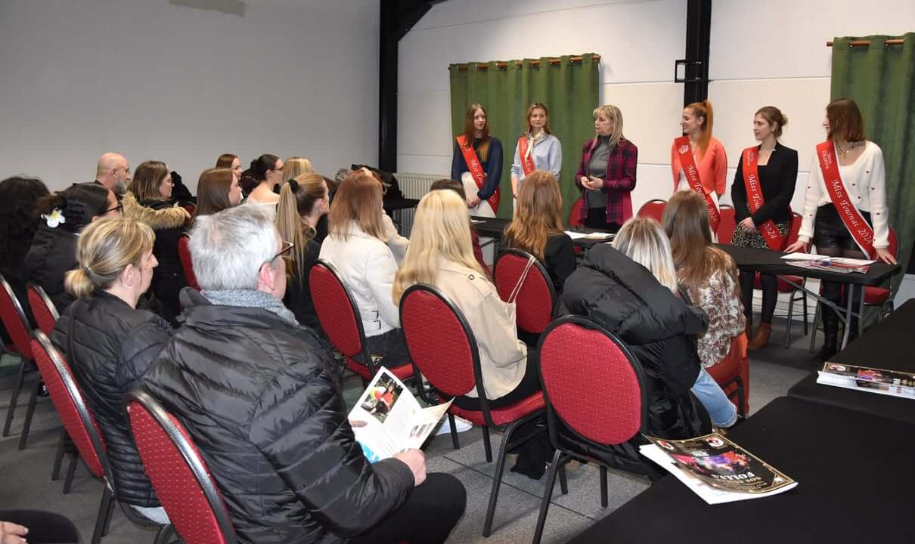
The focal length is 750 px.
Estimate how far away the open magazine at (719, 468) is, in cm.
149.4
